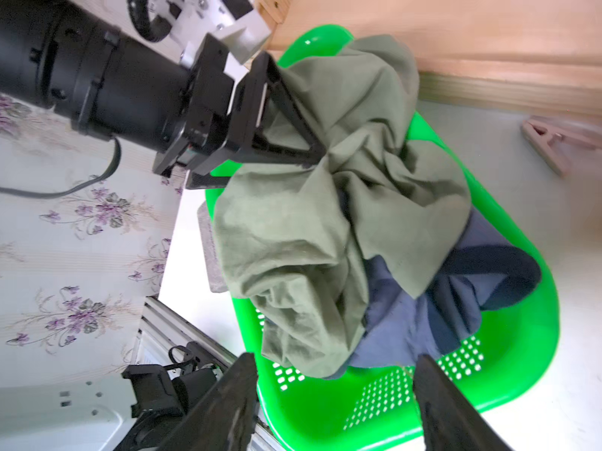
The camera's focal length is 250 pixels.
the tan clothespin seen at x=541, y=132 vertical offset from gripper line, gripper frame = Up by 53 millimetres
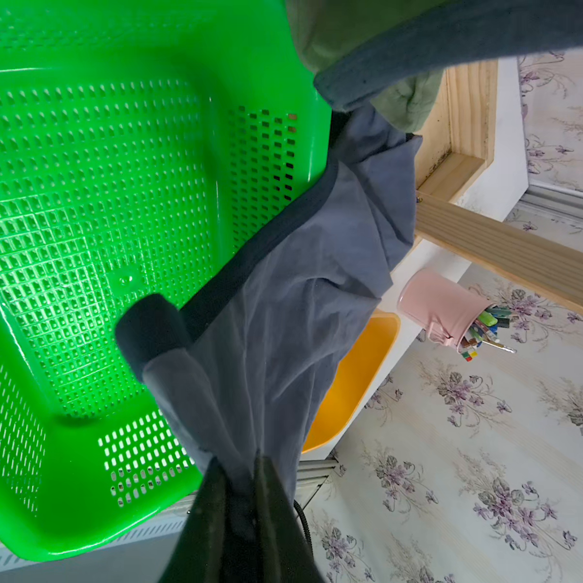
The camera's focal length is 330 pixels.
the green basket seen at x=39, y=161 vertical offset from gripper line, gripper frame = Up by 61 millimetres
